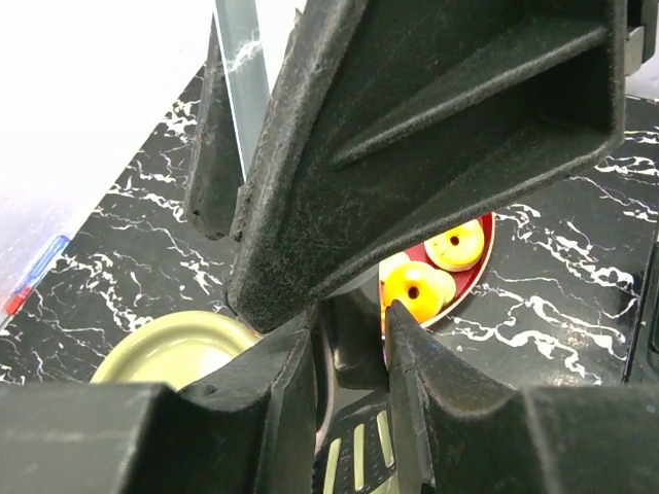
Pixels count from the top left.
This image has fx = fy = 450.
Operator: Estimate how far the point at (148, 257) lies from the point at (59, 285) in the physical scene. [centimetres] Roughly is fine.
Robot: 13 centimetres.
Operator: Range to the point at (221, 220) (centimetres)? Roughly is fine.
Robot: 11 centimetres.
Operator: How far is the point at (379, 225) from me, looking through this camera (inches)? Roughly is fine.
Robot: 3 inches.
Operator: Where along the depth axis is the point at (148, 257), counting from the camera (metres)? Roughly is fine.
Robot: 0.61 metres.
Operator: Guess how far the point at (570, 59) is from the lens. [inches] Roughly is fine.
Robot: 3 inches.
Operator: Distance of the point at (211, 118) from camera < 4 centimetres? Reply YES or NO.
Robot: NO.
